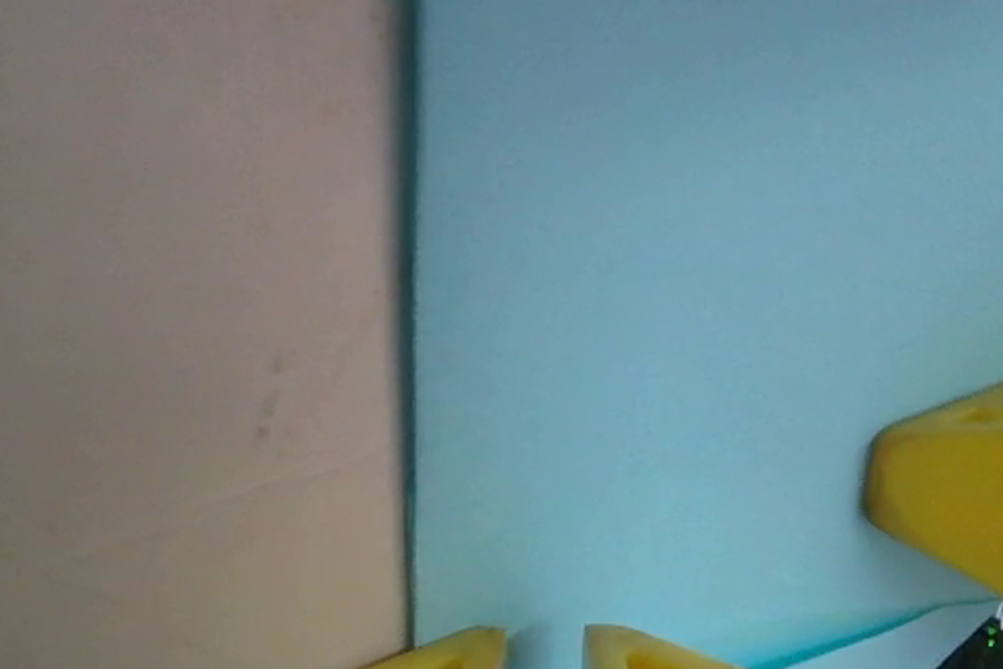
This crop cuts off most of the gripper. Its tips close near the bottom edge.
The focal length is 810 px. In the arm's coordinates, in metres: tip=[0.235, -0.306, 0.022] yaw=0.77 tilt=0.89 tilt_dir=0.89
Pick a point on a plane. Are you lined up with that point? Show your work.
Plane: at (735, 245)
Spot straight below the gripper: (519, 653)
Error right in the picture ≈ 0.035 m
Error up in the picture ≈ 0.044 m
Picture right, in the arm's axes = (cos(yaw), sin(yaw)) = (cos(0.77), sin(0.77)) = (0.718, 0.696)
Picture up, in the arm's axes = (-sin(yaw), cos(yaw)) = (-0.696, 0.718)
Move = error right × picture right + error up × picture up = 0.035 × (0.718, 0.696) + 0.044 × (-0.696, 0.718) = (-0.005, 0.056) m
New position = tip + move = (0.235, -0.306) + (-0.005, 0.056) = (0.230, -0.250) m
Distance to move = √((-0.005)² + 0.056²) = 0.056 m
Lined up (within 0.02 m)? 0.056 ≥ 0.02, so no
